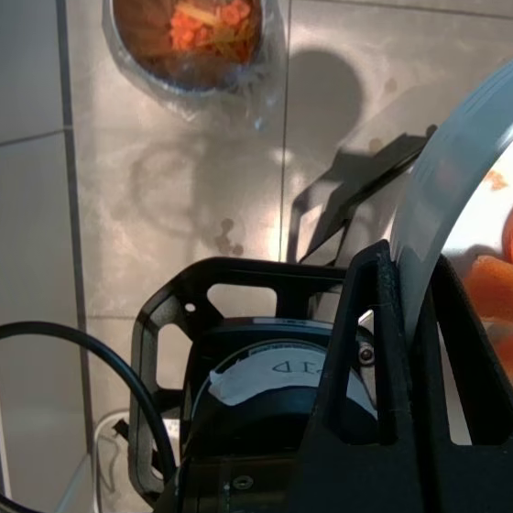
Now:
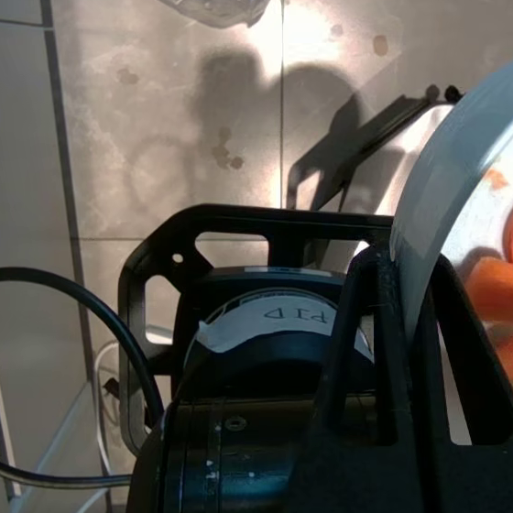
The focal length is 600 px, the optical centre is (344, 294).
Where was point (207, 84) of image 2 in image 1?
[213, 173]
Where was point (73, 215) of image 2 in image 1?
[82, 294]
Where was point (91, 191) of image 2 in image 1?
[99, 273]
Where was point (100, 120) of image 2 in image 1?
[111, 208]
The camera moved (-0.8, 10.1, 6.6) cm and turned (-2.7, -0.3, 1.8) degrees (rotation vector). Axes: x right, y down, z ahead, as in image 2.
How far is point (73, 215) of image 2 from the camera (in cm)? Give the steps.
Match in image 1: (82, 294)
Lens distortion: small
With the camera's turn undone = (82, 294) rotated by (2.7, 0.3, -1.8) degrees = (85, 274)
Shift in y = 274 - 215 = 59 px
Pixels from centre = 274 - 294 = -20 px
Depth = (focal length × move down - pixels from centre × move ahead) / shift = (600 × 10.1 - (-20) × 6.6) / 59 = (6060 - (-132)) / 59 = 6192 / 59 = 104.9 cm
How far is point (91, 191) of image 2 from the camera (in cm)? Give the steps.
Match in image 1: (99, 273)
Lens distortion: small
With the camera's turn undone = (99, 273) rotated by (2.7, 0.3, -1.8) degrees = (101, 252)
Shift in y = 252 - 191 = 61 px
Pixels from centre = 252 - 294 = -42 px
Depth = (focal length × move down - pixels from centre × move ahead) / shift = (600 × 10.1 - (-42) × 6.6) / 61 = (6060 - (-277.2)) / 61 = 6337.2 / 61 = 103.9 cm
